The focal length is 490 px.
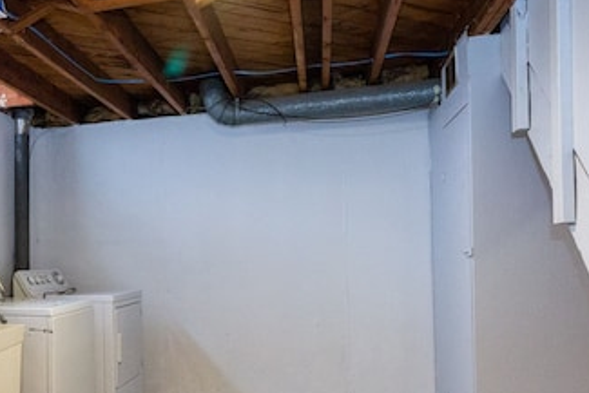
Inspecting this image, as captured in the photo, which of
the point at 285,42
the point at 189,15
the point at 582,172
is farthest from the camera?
the point at 285,42

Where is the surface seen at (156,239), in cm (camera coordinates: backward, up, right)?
(-337, -31, -99)

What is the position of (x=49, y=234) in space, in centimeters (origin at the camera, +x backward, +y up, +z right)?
(-340, -28, -184)

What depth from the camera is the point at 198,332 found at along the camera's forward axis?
3.25 m

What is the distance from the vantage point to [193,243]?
3355 millimetres

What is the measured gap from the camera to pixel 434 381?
3166 mm

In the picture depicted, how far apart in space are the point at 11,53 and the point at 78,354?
1744 mm

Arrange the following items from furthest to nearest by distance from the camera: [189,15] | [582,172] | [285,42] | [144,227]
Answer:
[144,227] > [285,42] > [189,15] > [582,172]

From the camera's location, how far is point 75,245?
3384mm

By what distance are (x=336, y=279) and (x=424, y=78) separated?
1.39m

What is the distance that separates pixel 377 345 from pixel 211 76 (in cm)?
207

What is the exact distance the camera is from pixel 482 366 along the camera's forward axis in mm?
2404

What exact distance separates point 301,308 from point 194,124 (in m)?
1.49

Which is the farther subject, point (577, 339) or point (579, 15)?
point (577, 339)

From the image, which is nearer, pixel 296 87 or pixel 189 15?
pixel 189 15

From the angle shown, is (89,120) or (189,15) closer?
(189,15)

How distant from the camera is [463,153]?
8.84 ft

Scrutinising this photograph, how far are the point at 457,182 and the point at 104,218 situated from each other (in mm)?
2318

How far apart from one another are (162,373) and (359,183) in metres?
1.88

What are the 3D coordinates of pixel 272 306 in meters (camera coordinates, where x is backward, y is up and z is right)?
(-3.27, -0.76, -0.16)

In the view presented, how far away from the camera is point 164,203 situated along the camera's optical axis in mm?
3404

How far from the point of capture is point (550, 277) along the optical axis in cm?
247

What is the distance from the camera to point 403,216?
10.9ft
